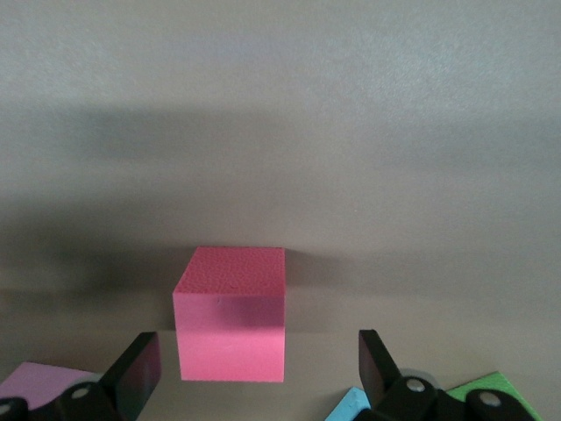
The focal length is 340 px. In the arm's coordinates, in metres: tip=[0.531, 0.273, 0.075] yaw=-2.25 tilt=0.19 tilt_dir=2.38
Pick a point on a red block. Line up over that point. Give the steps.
Red block: at (232, 325)
Going straight down, the gripper lands at: (262, 315)
Error right in the image ≈ -0.016 m
Error up in the image ≈ -0.006 m
Image right, in the arm's axes = (cos(yaw), sin(yaw)) = (cos(-2.25), sin(-2.25)) = (-0.628, -0.778)
Image up, in the arm's axes = (-sin(yaw), cos(yaw)) = (0.778, -0.628)
Move = error right × image right + error up × image up = -0.016 × (-0.628, -0.778) + (-0.006) × (0.778, -0.628) = (0.005, 0.016) m
Goal = tip + move = (0.531, 0.273) + (0.005, 0.016) = (0.536, 0.289) m
Length of the move = √(0.005² + 0.016²) = 0.017 m
Lined up to begin with (within 0.02 m)? 0.017 < 0.02, so yes
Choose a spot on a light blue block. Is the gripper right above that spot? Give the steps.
Light blue block: at (351, 405)
Going straight down, the gripper lands at: (262, 315)
Error right in the image ≈ 0.062 m
Error up in the image ≈ -0.117 m
Image right, in the arm's axes = (cos(yaw), sin(yaw)) = (cos(-2.25), sin(-2.25)) = (-0.628, -0.778)
Image up, in the arm's axes = (-sin(yaw), cos(yaw)) = (0.778, -0.628)
Move = error right × image right + error up × image up = 0.062 × (-0.628, -0.778) + (-0.117) × (0.778, -0.628) = (-0.130, 0.025) m
Goal = tip + move = (0.531, 0.273) + (-0.130, 0.025) = (0.401, 0.298) m
Length of the move = √((-0.130)² + 0.025²) = 0.132 m
Lined up (within 0.02 m)? 0.132 ≥ 0.02, so no
